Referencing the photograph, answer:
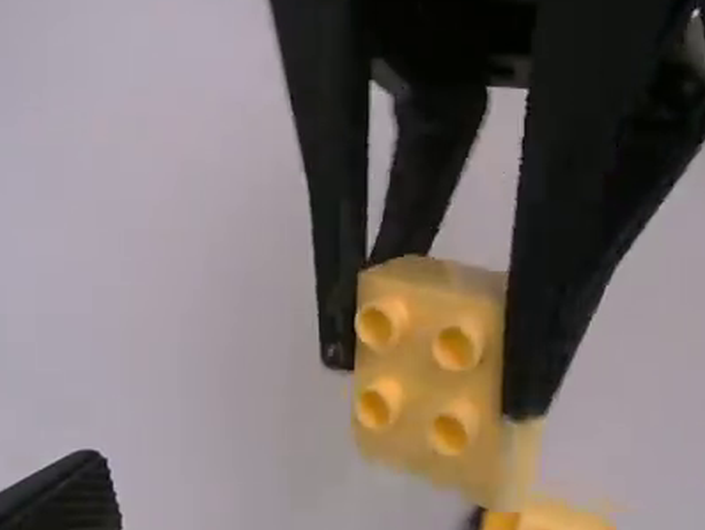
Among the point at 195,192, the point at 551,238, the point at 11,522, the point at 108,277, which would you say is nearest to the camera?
the point at 11,522

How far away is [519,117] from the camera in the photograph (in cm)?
43.7

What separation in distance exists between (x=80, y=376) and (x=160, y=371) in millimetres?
32

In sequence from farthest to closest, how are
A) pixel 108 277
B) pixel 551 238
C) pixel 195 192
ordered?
pixel 195 192 > pixel 108 277 > pixel 551 238

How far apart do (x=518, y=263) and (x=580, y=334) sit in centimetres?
2.2

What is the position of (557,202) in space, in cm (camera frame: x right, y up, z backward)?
(3.1, 0.9, -10.1)

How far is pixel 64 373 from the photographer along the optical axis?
12.37 inches

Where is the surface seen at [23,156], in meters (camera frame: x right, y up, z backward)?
(-0.169, 0.057, -0.382)

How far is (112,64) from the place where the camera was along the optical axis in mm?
427

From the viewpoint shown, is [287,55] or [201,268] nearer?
[287,55]

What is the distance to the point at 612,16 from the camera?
92mm

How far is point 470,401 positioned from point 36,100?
1.205 feet

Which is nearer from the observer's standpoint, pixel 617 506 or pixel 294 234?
pixel 617 506

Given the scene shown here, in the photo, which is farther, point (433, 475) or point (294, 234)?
point (294, 234)

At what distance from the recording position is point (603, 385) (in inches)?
12.68

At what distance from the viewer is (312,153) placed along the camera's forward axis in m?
0.124

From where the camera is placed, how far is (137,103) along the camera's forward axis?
0.410 meters

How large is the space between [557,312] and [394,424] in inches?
1.51

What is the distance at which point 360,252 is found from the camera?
0.416 ft

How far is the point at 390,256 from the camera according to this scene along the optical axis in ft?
0.473

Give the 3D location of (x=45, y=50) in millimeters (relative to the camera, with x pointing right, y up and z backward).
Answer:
(-180, 127, -430)

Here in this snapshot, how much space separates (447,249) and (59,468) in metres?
0.289

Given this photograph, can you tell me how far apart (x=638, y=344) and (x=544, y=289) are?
0.854 ft
